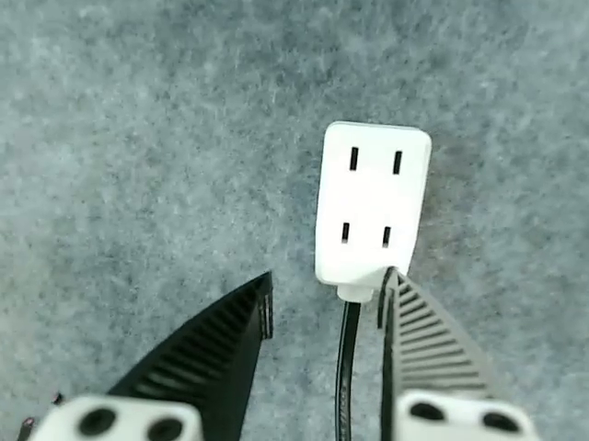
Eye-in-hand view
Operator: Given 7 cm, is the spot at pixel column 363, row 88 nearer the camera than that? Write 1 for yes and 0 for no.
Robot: 0
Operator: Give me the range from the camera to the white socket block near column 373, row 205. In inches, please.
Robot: 5 in
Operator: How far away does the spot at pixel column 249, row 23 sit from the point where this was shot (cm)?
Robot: 13 cm
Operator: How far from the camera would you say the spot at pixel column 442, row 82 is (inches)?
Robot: 5 in
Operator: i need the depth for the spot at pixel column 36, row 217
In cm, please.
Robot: 17 cm
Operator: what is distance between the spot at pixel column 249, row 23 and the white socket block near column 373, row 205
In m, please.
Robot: 0.07 m
